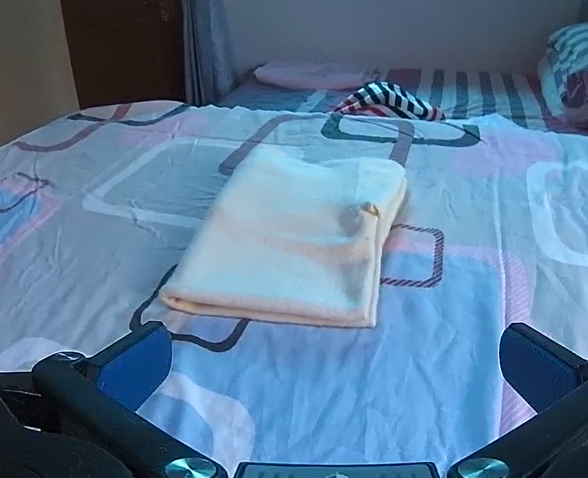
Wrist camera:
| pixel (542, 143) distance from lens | 70 centimeters |
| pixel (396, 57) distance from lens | 220 centimeters |
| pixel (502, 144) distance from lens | 70 centimeters |
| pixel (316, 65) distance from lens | 222 centimeters |
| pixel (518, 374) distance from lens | 12 centimeters |
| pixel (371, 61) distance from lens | 225 centimeters |
